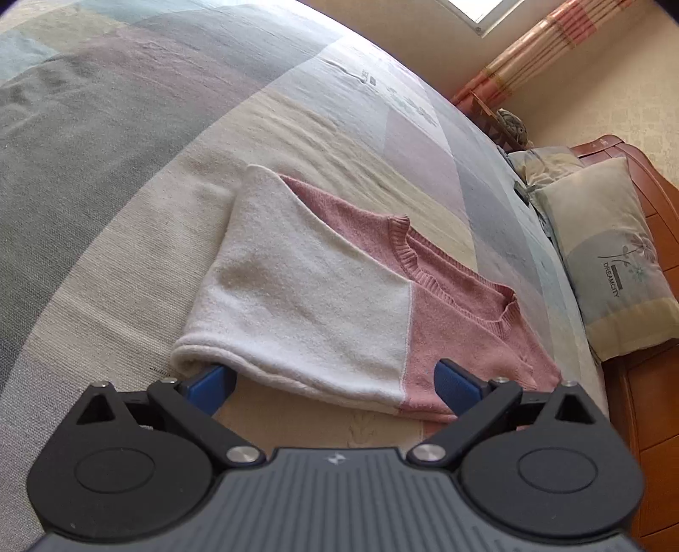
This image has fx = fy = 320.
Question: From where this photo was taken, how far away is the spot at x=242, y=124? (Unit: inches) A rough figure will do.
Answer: 10 in

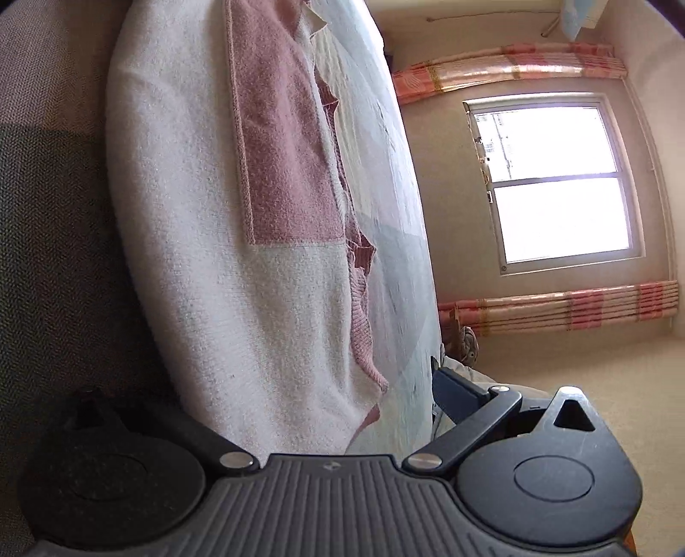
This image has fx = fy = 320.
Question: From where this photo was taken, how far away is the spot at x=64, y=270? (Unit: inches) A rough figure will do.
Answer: 3 in

